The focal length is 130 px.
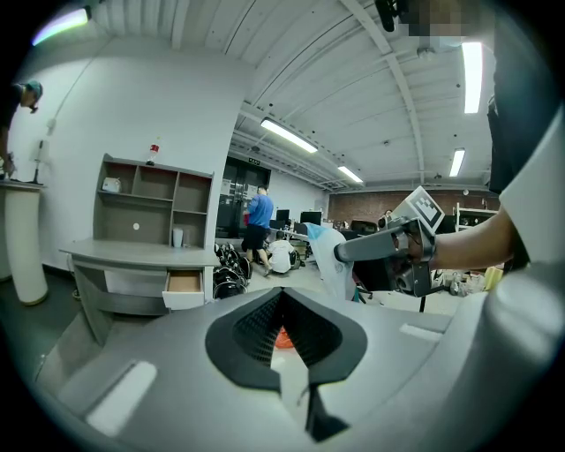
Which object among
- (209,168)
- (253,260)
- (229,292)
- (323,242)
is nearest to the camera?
(323,242)

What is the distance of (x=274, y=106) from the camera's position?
188.2 cm

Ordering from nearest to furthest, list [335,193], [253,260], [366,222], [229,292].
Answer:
[229,292], [366,222], [253,260], [335,193]

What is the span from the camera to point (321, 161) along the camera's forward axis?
3.67 metres

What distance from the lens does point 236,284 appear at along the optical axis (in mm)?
1172

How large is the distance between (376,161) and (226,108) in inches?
147.91

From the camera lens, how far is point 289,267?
246.2 cm

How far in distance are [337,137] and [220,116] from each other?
2.48m

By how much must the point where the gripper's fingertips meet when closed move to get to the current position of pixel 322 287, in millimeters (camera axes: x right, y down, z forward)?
(681, 1016, 1916)

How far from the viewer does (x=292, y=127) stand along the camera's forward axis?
2419mm

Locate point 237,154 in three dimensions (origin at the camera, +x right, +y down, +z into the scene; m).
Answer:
(-1.233, -1.978, 3.482)

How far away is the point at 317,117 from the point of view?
6.645ft

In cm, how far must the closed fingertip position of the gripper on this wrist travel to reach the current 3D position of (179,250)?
99.2

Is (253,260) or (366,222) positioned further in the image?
(253,260)

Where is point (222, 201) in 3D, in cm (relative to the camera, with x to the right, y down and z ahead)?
(-169.4, -60.9, 362.7)

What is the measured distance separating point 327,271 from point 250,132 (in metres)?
3.38

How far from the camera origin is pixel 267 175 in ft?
14.34

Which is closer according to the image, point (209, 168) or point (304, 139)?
point (209, 168)

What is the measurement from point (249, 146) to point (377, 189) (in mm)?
4511

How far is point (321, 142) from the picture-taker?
278.4 centimetres

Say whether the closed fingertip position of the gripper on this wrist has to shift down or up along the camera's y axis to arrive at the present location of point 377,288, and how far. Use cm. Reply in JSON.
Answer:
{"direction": "down", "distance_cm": 5.4}

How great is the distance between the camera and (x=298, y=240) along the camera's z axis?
356.0 cm

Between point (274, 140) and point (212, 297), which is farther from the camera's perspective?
point (274, 140)

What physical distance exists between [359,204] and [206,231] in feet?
17.41

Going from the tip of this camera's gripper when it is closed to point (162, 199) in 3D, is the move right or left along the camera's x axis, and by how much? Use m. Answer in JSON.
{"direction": "left", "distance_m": 0.827}

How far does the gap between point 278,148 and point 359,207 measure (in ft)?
12.24

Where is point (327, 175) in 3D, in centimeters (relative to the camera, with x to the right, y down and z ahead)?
(163.9, -166.6, 436.5)
